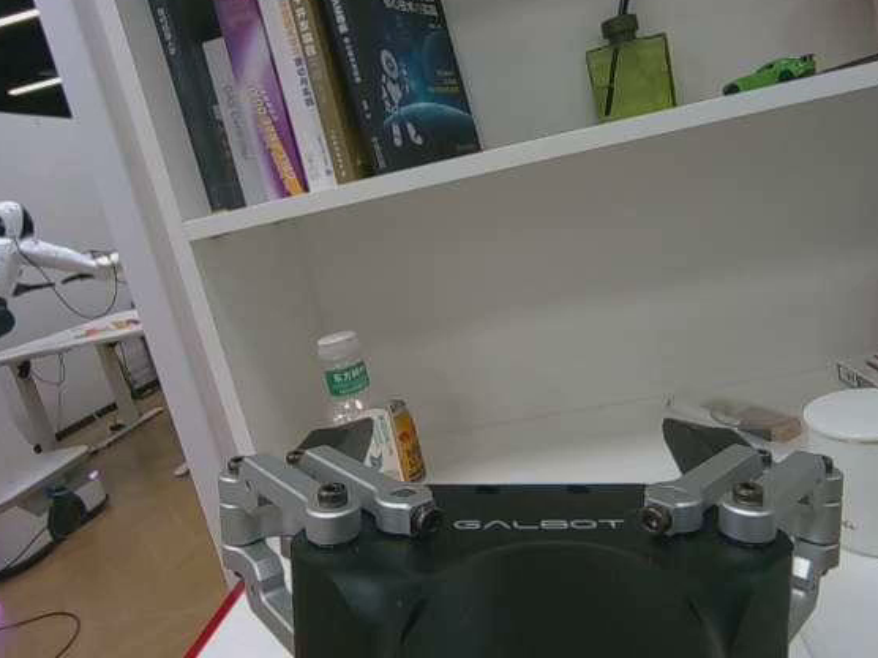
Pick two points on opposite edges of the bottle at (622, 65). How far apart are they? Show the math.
True span ≈ 8.5 cm
Edges: (590, 72), (669, 57)
Span in pixels = √((669 − 590)² + (72 − 57)²) = 80 px
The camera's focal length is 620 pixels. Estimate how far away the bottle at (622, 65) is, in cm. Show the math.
Depth = focal length × true span ÷ span in pixels = 620 × 8.5 ÷ 80 = 65.9 cm
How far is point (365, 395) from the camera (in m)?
0.611
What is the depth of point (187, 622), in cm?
178.6
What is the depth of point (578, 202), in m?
0.748
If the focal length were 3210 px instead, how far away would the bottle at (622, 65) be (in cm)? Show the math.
Depth = focal length × true span ÷ span in pixels = 3210 × 8.5 ÷ 80 = 341.1 cm
